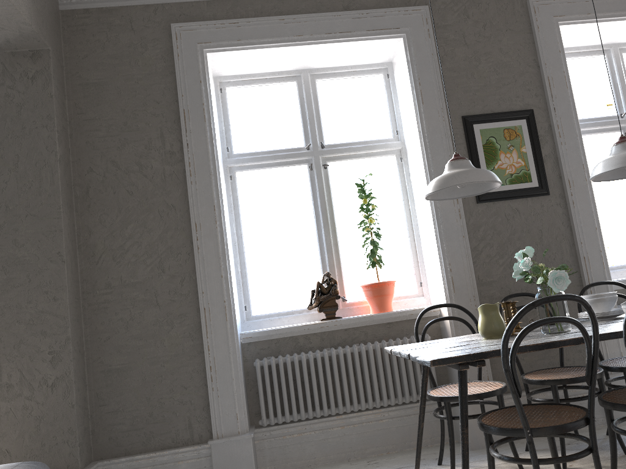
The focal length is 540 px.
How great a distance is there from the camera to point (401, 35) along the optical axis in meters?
3.76

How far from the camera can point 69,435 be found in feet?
9.80

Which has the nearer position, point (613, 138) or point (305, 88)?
point (305, 88)

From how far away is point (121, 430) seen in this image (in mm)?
3203

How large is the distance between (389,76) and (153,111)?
1749mm

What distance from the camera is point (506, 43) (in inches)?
151

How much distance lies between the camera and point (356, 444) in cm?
352

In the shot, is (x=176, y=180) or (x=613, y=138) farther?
(x=613, y=138)

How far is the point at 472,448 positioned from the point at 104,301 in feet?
7.97

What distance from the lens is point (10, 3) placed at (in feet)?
9.28

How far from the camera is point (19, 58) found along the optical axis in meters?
3.27

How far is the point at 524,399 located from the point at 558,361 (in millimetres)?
357

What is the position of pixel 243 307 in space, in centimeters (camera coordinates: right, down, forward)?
(-65, 50, 374)

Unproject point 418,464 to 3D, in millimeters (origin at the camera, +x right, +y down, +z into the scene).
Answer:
(429, 1204, 2832)

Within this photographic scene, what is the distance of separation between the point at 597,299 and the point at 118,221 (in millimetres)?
2800

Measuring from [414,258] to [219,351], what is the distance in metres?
1.53

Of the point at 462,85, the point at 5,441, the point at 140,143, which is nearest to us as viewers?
the point at 5,441

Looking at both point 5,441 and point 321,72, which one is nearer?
point 5,441

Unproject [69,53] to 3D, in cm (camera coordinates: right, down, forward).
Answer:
(-173, -118, 351)

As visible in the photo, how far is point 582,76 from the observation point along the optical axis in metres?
8.31

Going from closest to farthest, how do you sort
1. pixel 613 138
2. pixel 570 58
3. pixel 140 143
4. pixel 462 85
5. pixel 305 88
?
pixel 140 143, pixel 462 85, pixel 305 88, pixel 570 58, pixel 613 138

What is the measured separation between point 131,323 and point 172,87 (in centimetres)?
154

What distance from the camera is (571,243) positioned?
3671mm
